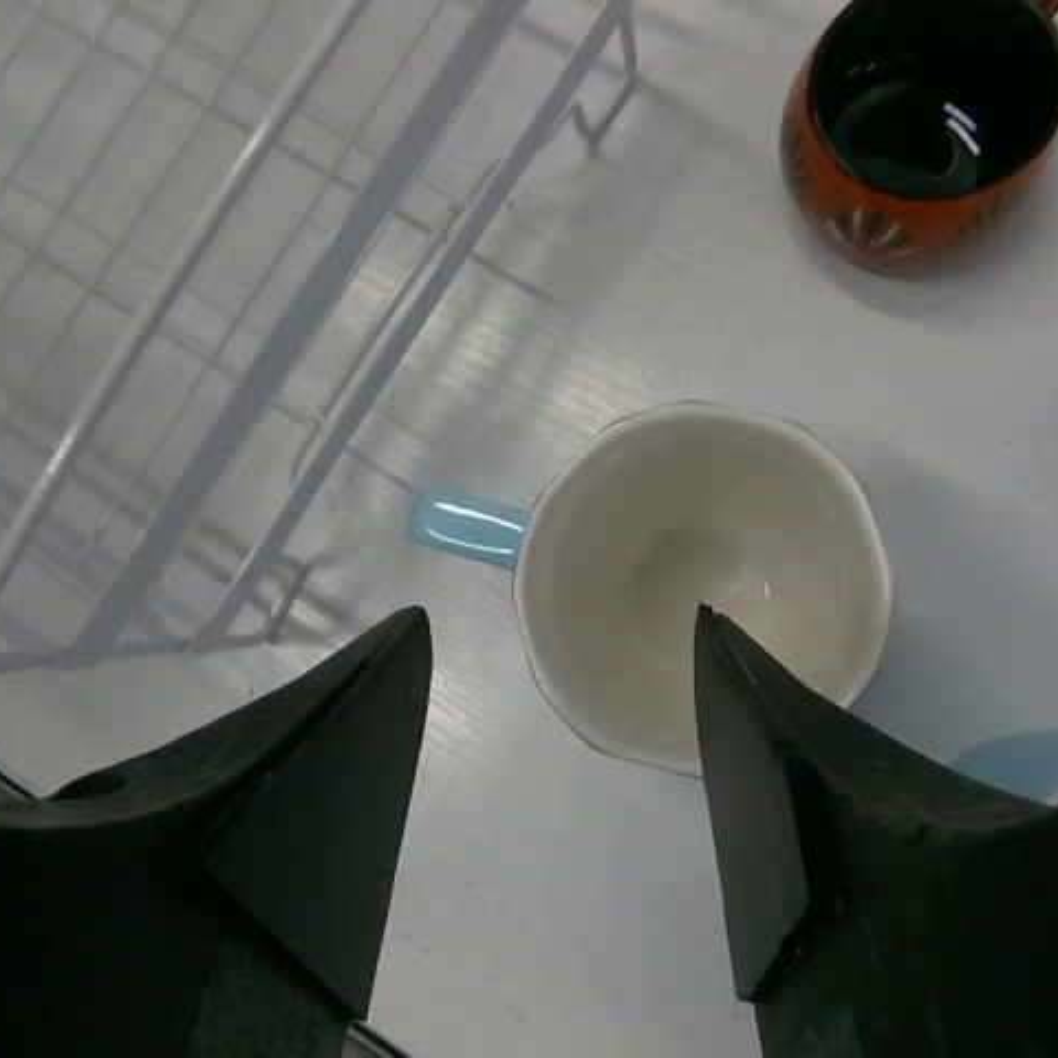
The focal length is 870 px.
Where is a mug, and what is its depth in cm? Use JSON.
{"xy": [774, 505], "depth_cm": 21.2}
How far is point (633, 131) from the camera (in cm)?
31.9
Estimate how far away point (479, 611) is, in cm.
30.9
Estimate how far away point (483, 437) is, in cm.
31.6
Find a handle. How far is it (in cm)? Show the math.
Pixel: (461, 523)
Edge pixels: (458, 553), (475, 496)
Size in pixels = √((475 - 458)² + (553 - 496)²) = 59 px
Physical size ≈ 1.5 cm
Distance = focal length × physical size / size in pixels = 870 × 1.5 / 59 = 22.1 cm
